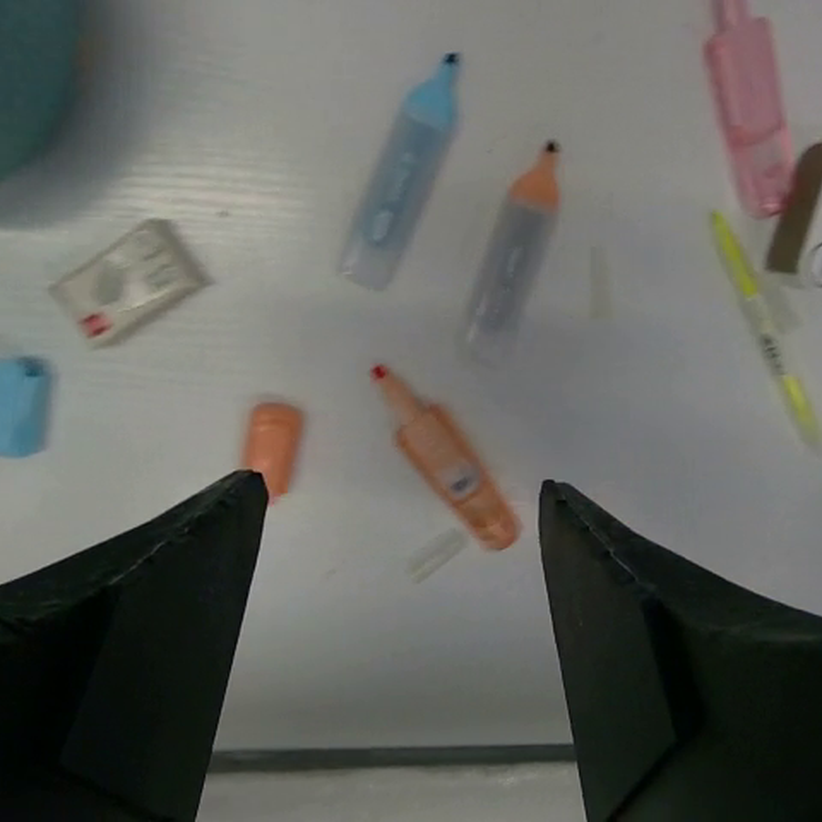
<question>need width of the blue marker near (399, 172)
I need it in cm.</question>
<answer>Around 2.5 cm</answer>
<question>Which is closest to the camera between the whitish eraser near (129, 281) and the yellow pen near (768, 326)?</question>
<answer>The whitish eraser</answer>
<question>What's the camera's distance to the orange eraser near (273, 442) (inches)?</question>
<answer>Around 12.0 in</answer>
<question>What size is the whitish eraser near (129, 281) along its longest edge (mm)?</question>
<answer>Around 56 mm</answer>
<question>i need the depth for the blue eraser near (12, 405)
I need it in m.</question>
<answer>Around 0.286 m</answer>
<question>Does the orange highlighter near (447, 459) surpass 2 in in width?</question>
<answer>No</answer>
